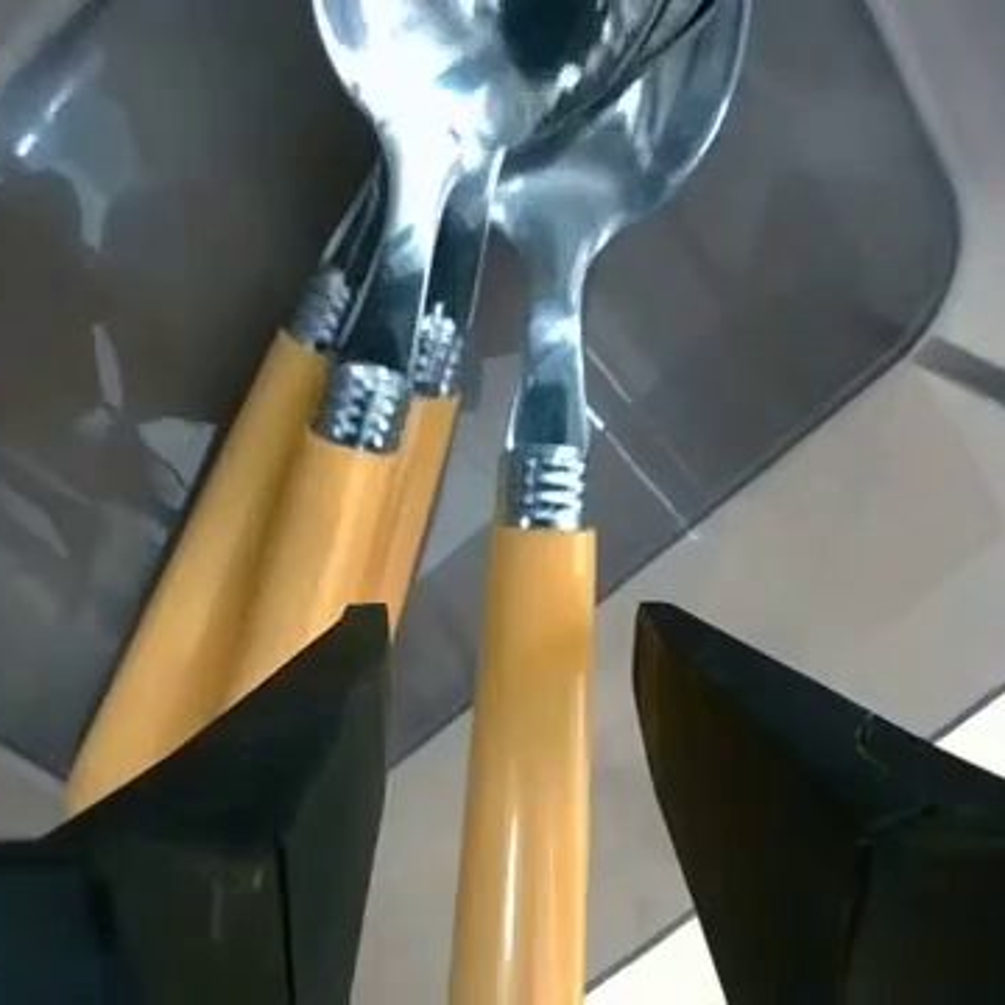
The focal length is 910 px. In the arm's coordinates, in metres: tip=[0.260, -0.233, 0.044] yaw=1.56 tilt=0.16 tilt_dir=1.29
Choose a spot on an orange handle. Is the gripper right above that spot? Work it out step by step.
Orange handle: pixel (523, 866)
Where the gripper would land: (516, 610)
Gap right in the image ≈ -0.002 m
Gap up in the image ≈ -0.030 m
Image right, in the arm's axes = (cos(yaw), sin(yaw)) = (cos(1.56), sin(1.56)) = (0.011, 1.000)
Image up, in the arm's axes = (-sin(yaw), cos(yaw)) = (-1.000, 0.011)
Move = gap right × image right + gap up × image up = -0.002 × (0.011, 1.000) + (-0.030) × (-1.000, 0.011) = (0.030, -0.002) m
New position = tip + move = (0.260, -0.233) + (0.030, -0.002) = (0.290, -0.235) m
Distance to move = √(0.030² + (-0.002)²) = 0.030 m
Lined up (within 0.02 m)? 0.030 ≥ 0.02, so no
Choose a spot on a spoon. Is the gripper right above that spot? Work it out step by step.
Spoon: pixel (573, 194)
Where the gripper would land: (516, 610)
Gap right in the image ≈ 0.009 m
Gap up in the image ≈ 0.050 m
Image right, in the arm's axes = (cos(yaw), sin(yaw)) = (cos(1.56), sin(1.56)) = (0.011, 1.000)
Image up, in the arm's axes = (-sin(yaw), cos(yaw)) = (-1.000, 0.011)
Move = gap right × image right + gap up × image up = 0.009 × (0.011, 1.000) + 0.050 × (-1.000, 0.011) = (-0.050, 0.010) m
New position = tip + move = (0.260, -0.233) + (-0.050, 0.010) = (0.210, -0.223) m
Distance to move = √((-0.050)² + 0.010²) = 0.051 m
Lined up (within 0.02 m)? 0.051 ≥ 0.02, so no
